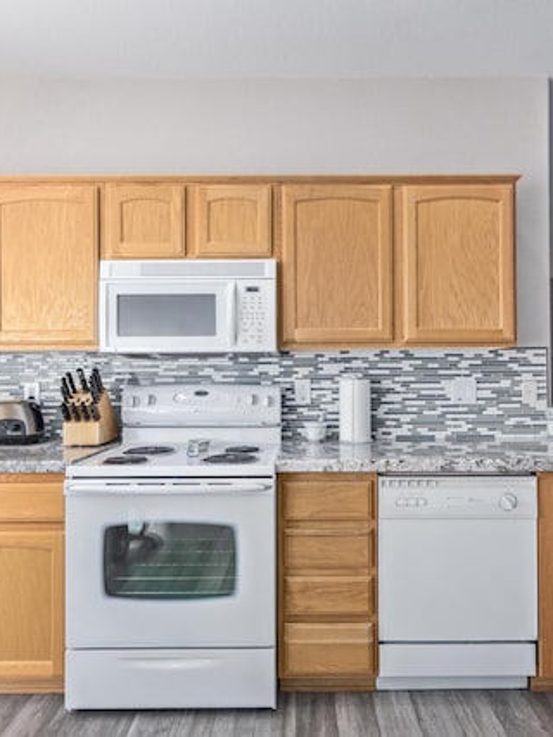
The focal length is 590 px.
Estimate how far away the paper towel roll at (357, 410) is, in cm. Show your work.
Edges: (355, 375), (354, 444)
True size ≈ 30.2 cm
Apparent size = √((355 - 354)² + (444 - 375)²) = 69 px
Distance = focal length × true size / apparent size = 590 × 30.2 / 69 = 258.2 cm
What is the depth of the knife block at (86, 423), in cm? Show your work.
Edges: (83, 394), (83, 448)
True size ≈ 22.8 cm
Apparent size = 448 - 394 = 54 px
Distance = focal length × true size / apparent size = 590 × 22.8 / 54 = 249.1 cm
